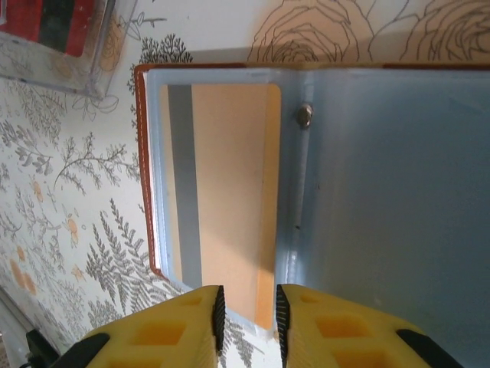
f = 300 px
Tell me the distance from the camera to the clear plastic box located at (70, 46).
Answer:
I'd estimate 13.8 cm.
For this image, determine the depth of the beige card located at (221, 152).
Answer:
About 10.1 cm from the camera.
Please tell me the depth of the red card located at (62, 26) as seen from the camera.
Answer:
The red card located at (62, 26) sits about 13.2 cm away.
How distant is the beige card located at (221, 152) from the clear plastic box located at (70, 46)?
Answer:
Approximately 9.8 cm.
